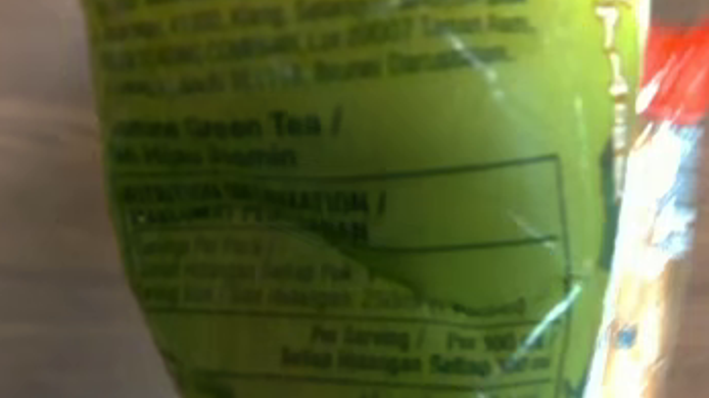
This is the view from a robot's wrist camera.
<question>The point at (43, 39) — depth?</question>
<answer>29.9 cm</answer>
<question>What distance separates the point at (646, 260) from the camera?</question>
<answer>31.2 cm</answer>
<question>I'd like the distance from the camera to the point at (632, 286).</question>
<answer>31.1 cm</answer>
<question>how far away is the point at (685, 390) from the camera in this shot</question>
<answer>36.6 cm</answer>
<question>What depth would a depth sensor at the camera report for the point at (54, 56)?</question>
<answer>30.0 cm</answer>
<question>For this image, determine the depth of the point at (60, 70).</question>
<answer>30.0 cm</answer>
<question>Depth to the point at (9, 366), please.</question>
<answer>30.0 cm</answer>
